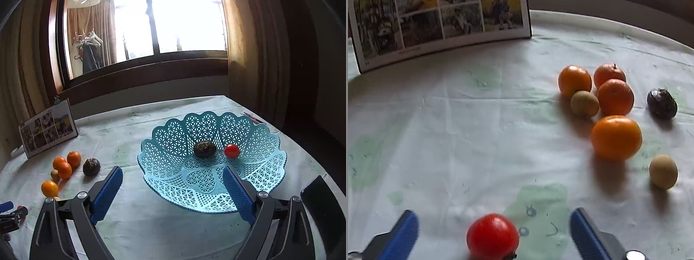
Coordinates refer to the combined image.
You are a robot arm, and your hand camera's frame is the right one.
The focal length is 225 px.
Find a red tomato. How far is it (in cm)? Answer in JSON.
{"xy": [493, 237], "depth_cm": 10.9}
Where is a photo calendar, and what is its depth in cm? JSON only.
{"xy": [438, 14], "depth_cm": 29.4}
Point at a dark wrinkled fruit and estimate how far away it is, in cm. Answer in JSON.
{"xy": [661, 98], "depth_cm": 19.5}
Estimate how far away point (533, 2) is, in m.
0.609
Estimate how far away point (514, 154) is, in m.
0.177
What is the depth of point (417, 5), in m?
0.277
